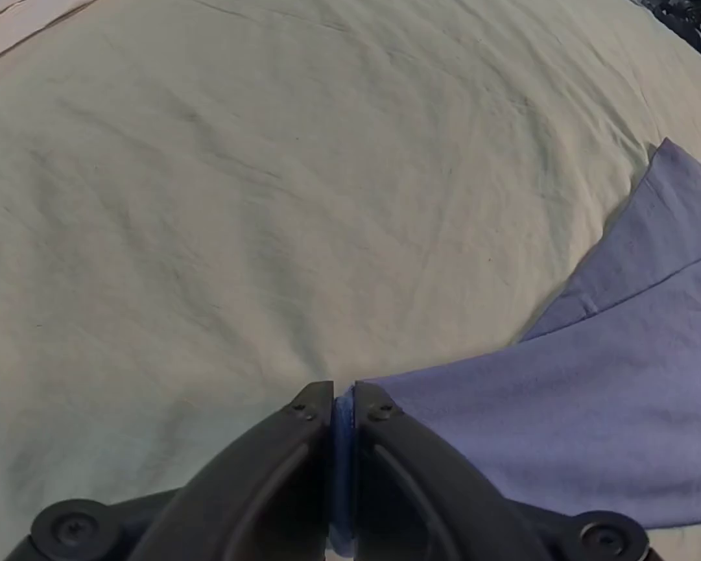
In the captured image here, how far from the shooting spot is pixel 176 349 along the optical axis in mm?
139

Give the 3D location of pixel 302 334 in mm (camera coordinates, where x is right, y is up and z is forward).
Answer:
(-20, -23, 150)

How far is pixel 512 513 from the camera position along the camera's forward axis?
5.7 centimetres

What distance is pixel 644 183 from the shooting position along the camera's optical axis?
22.2cm

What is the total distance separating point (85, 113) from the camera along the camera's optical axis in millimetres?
175

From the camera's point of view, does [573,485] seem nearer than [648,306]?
Yes

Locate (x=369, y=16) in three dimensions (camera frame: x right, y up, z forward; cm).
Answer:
(1.6, 21.6, 24.9)

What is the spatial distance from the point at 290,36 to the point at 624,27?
0.586m

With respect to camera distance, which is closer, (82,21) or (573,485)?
(573,485)

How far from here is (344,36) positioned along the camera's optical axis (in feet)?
0.761

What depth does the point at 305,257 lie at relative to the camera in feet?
0.532

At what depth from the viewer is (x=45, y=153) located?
6.31 inches

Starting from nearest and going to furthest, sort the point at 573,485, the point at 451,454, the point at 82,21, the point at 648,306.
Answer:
the point at 451,454 < the point at 573,485 < the point at 648,306 < the point at 82,21

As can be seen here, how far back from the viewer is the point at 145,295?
0.144 metres

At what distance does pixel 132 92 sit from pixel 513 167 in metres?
0.246

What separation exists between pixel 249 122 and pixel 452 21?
0.736ft

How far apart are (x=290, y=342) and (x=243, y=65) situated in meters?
0.181

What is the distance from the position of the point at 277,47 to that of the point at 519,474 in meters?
0.289

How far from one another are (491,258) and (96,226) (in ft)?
0.647

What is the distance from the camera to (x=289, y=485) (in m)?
0.074

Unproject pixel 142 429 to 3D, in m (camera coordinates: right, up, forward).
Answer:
(-0.082, -0.062, 0.126)

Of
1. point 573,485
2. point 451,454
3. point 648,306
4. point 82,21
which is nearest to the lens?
point 451,454

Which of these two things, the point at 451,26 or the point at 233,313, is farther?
the point at 451,26
